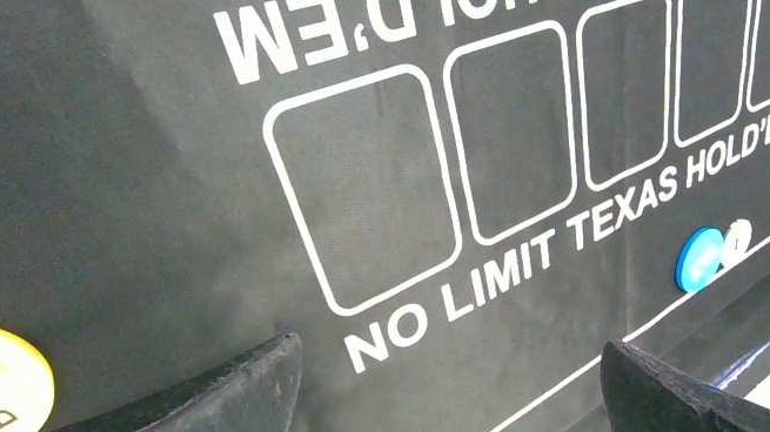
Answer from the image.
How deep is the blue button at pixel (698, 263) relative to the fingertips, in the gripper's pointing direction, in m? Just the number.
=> 0.171
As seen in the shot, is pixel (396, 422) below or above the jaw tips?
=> below
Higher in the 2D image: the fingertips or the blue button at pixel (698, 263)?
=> the blue button at pixel (698, 263)
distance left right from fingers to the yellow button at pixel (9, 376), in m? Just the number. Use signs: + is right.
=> -0.140
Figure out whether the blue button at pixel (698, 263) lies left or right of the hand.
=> right
